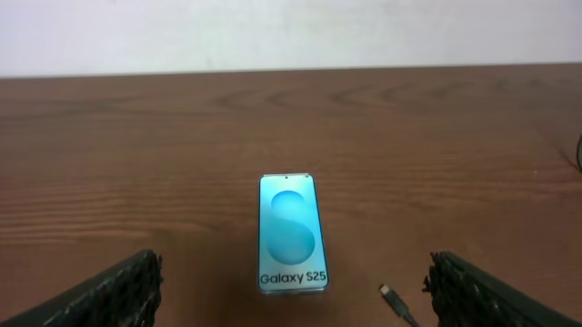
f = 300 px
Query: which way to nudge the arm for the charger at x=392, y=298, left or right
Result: Right
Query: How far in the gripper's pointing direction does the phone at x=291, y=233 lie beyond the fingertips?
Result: Approx. 182 mm
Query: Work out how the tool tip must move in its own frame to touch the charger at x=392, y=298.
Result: Right: 95 mm, down: 166 mm, forward: 124 mm
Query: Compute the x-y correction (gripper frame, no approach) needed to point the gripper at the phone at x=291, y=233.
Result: Left: 2 mm, down: 135 mm
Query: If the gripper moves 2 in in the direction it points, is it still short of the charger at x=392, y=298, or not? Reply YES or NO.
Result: YES
